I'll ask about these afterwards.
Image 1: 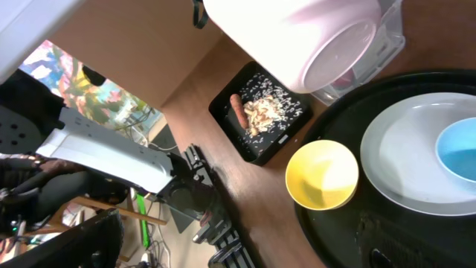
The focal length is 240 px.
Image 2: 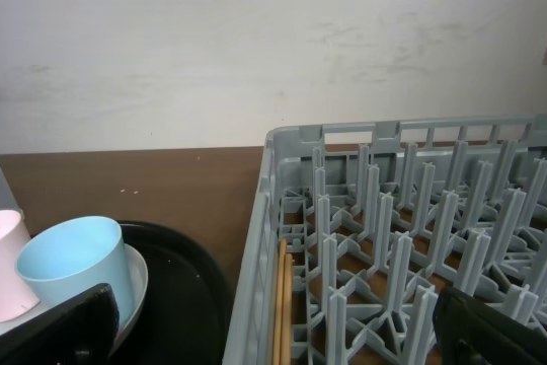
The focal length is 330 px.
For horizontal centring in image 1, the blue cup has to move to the left.
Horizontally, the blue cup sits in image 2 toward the left.
